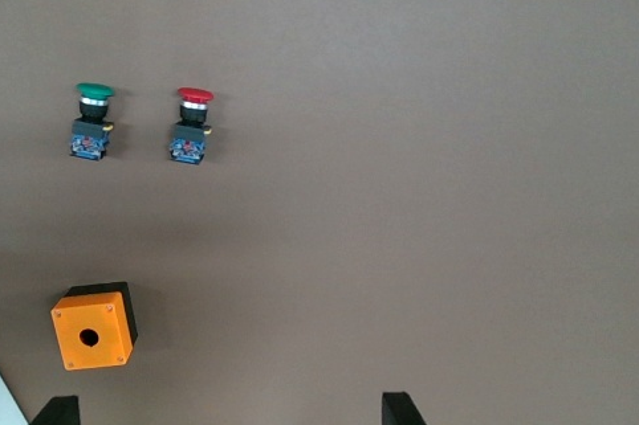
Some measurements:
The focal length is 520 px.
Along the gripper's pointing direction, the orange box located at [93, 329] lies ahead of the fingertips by 39.8 cm.
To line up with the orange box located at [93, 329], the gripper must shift left.
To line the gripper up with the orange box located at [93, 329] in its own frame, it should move 17.7 cm to the left and 11.2 cm down.
